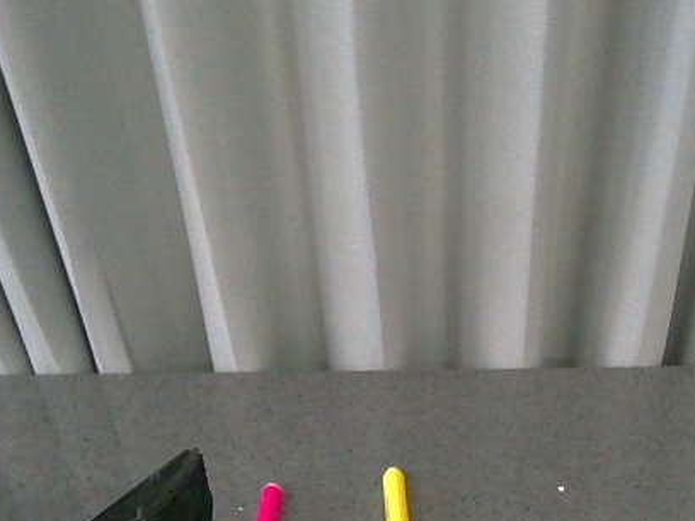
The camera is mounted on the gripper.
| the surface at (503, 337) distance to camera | 64.3 centimetres |
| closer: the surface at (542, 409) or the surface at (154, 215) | the surface at (542, 409) |
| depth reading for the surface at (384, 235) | 60.6 centimetres |
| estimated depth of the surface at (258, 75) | 60.0 centimetres |
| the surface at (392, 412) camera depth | 59.3 centimetres |
